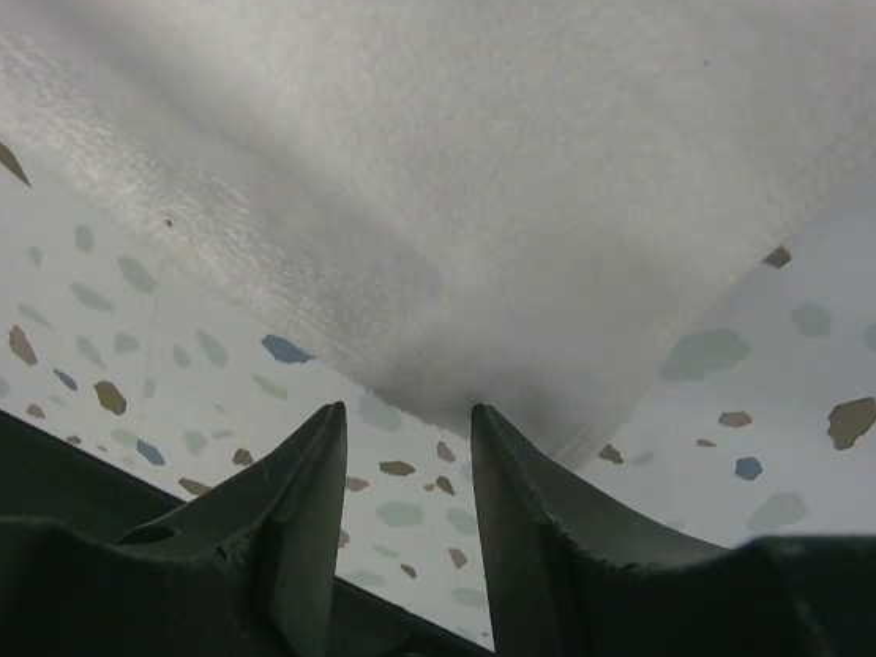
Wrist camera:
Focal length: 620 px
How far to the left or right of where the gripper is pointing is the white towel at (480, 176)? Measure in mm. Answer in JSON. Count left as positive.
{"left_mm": -18}
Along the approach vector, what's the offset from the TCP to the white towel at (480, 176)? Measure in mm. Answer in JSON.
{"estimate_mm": 46}
